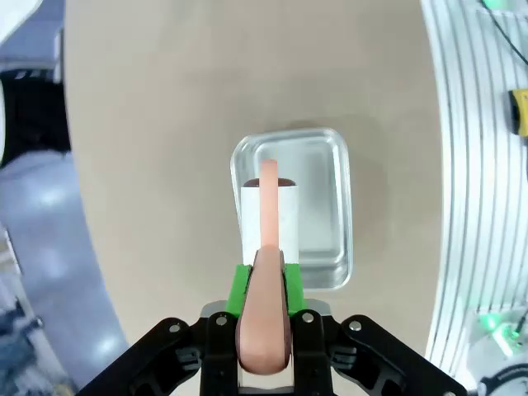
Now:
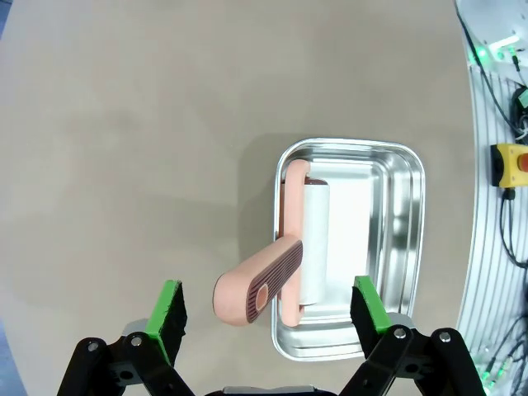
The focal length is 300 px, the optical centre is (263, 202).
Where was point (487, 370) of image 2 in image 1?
[517, 330]
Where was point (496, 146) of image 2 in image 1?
[512, 92]
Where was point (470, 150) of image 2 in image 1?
[434, 110]
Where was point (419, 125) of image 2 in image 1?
[370, 96]
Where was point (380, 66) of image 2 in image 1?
[327, 51]
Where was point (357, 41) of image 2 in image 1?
[304, 35]
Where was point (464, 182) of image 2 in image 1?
[428, 142]
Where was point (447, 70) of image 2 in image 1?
[400, 36]
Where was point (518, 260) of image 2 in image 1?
out of view
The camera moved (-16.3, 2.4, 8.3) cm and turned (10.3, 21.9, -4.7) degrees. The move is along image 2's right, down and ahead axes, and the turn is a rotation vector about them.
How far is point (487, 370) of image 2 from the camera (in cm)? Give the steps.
Match in image 1: (517, 330)
Lens distortion: too large to triangulate
Depth ≈ 43.1 cm
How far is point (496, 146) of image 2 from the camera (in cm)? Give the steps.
Match in image 1: (512, 92)
Lens distortion: too large to triangulate
Depth ≈ 42.2 cm
